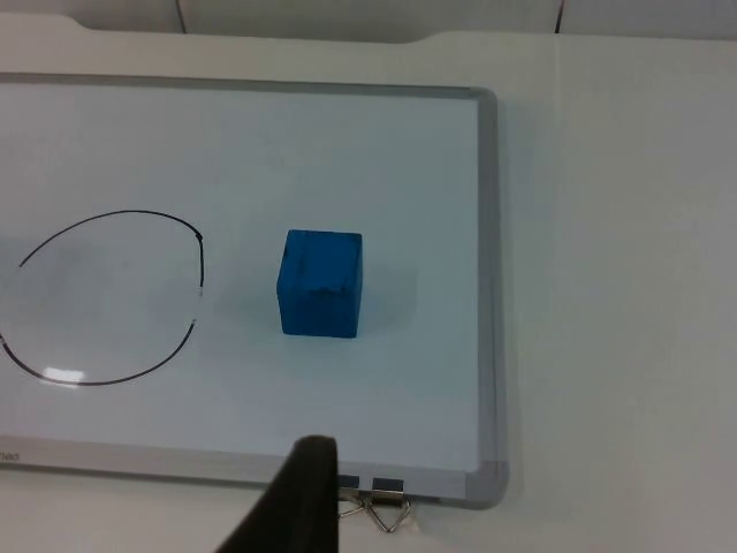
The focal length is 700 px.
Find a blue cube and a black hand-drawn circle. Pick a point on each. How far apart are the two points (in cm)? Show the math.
Blue cube: at (320, 273), depth ≈ 42.4 cm
Black hand-drawn circle: at (19, 362), depth ≈ 45.7 cm
Offset across the image ≈ 20.4 cm
Depth offset = 45.7 − 42.4 = 3.3 cm
Straight-line distance = √(offset across the image² + depth offset²) = √(20.4² + 3.3²) = 20.7 cm
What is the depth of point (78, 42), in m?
0.71
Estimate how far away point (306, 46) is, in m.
0.69
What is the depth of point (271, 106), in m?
0.61
